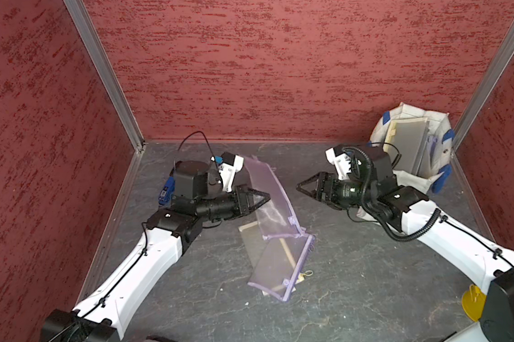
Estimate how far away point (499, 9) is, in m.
0.889
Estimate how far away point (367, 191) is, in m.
0.656
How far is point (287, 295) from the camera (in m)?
0.863
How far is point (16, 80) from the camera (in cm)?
69.6
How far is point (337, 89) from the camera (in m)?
1.081
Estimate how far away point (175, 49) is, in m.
0.975
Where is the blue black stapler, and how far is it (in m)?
(168, 191), 1.046 m
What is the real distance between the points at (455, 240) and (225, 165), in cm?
46.1
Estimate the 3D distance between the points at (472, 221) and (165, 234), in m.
0.920
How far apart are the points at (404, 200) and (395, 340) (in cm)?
41.5
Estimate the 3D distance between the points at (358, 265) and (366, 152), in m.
0.435
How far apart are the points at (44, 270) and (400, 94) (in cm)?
112.5
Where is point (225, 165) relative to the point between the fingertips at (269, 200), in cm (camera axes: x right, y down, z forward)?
-9.3, -8.0, -4.9
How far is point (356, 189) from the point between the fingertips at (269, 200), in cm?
20.1
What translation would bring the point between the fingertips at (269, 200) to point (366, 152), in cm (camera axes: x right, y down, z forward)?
19.0, -10.2, -14.3
